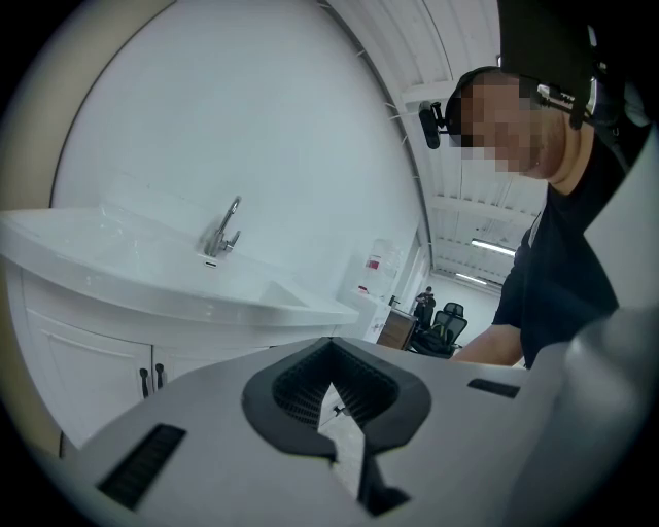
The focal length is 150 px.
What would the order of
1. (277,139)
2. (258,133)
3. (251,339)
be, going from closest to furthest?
(251,339) → (258,133) → (277,139)

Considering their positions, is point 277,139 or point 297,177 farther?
point 297,177

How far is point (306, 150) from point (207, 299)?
92.3cm

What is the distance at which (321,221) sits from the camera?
1.033 m

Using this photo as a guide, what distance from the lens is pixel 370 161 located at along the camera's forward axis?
4.048 ft

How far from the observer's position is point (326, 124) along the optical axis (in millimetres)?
817

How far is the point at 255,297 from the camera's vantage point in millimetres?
584

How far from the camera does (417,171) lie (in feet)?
6.469

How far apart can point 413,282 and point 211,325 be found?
484.5 centimetres

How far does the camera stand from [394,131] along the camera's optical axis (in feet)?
4.636

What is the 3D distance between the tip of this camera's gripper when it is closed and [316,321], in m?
0.359

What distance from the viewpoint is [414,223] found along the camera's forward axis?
2636 mm

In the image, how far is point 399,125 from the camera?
143.6 cm

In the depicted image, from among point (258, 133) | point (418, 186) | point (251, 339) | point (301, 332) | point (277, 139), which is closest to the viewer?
point (251, 339)

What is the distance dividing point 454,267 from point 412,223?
3918mm

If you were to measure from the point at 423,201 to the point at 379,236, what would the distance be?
6.129 ft

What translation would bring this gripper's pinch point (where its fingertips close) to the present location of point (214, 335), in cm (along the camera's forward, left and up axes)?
(15.5, 25.0, -9.9)

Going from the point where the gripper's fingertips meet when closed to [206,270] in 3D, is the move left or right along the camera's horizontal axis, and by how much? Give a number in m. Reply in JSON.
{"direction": "left", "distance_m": 0.460}

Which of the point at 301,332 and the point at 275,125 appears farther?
the point at 275,125

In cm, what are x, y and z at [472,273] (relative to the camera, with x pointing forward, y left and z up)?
(427.7, -495.1, -36.3)

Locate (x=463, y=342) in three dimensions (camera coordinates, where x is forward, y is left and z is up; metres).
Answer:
(4.649, -5.363, -3.186)

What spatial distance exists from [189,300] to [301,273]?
0.830 meters

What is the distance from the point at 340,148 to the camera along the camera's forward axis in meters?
0.959

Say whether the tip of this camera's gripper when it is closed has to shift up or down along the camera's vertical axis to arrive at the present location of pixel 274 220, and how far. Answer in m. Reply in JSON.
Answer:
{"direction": "up", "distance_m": 0.279}

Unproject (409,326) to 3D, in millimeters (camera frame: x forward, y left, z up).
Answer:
(1726, -988, -797)

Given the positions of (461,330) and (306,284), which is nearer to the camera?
(306,284)

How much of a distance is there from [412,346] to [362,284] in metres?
1.580
